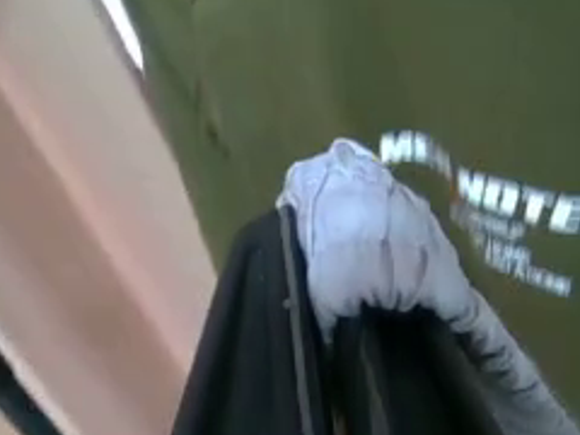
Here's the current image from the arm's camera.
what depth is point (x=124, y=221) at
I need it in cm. Roughly 69.0 centimeters from the viewpoint.
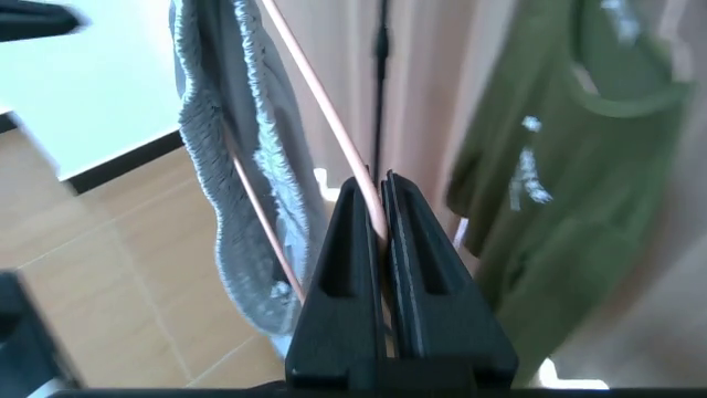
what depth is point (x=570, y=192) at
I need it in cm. Roughly 32.9 centimeters from the viewpoint.
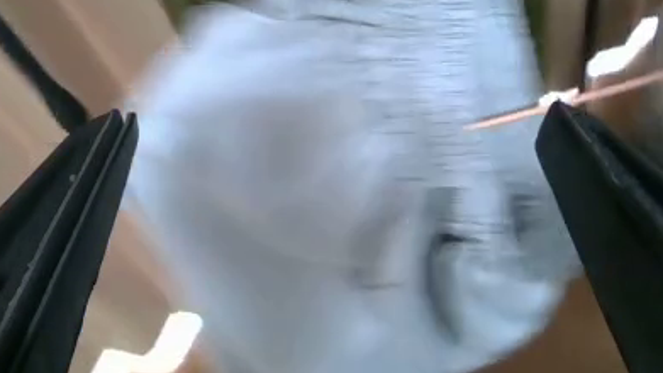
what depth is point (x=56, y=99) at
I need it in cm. Roughly 53.4 centimeters from the viewpoint.
